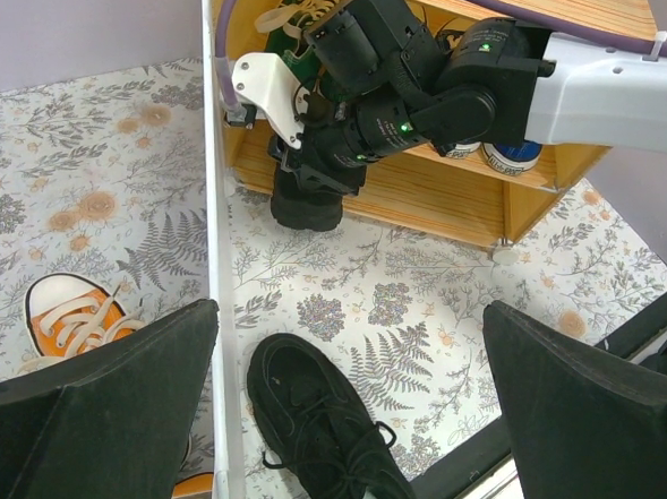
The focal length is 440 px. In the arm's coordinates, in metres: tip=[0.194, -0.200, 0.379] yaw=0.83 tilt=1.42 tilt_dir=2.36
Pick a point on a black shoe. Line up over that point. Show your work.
Black shoe: pixel (313, 418)
Spot straight below the gripper: (280, 443)
Gap right in the picture ≈ 0.028 m
Gap up in the picture ≈ 0.020 m
Picture right, in the arm's axes = (cos(yaw), sin(yaw)) = (cos(0.83), sin(0.83)) = (0.675, 0.738)
Picture up, in the arm's axes = (-sin(yaw), cos(yaw)) = (-0.738, 0.675)
Move = gap right * picture right + gap up * picture up = 0.028 * (0.675, 0.738) + 0.020 * (-0.738, 0.675) = (0.004, 0.034) m
Goal = tip + move = (0.194, -0.200) + (0.004, 0.034) = (0.198, -0.166) m
Length of the move = sqrt(0.004^2 + 0.034^2) = 0.034 m
Already lined up (within 0.02 m)? 0.034 >= 0.02, so no
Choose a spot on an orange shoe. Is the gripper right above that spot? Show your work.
Orange shoe: pixel (74, 316)
Spot straight below the gripper: (280, 443)
Gap right in the picture ≈ -0.213 m
Gap up in the picture ≈ 0.111 m
Picture right, in the arm's axes = (cos(yaw), sin(yaw)) = (cos(0.83), sin(0.83)) = (0.675, 0.738)
Picture up, in the arm's axes = (-sin(yaw), cos(yaw)) = (-0.738, 0.675)
Move = gap right * picture right + gap up * picture up = -0.213 * (0.675, 0.738) + 0.111 * (-0.738, 0.675) = (-0.226, -0.082) m
Goal = tip + move = (0.194, -0.200) + (-0.226, -0.082) = (-0.032, -0.282) m
Length of the move = sqrt((-0.226)^2 + (-0.082)^2) = 0.240 m
Lined up (within 0.02 m)? 0.240 >= 0.02, so no
